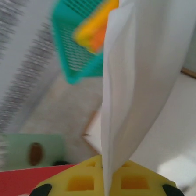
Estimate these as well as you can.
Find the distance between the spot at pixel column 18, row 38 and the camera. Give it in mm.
501 mm
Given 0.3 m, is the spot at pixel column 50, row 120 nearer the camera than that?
nope
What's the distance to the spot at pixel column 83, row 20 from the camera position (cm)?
49.1 cm
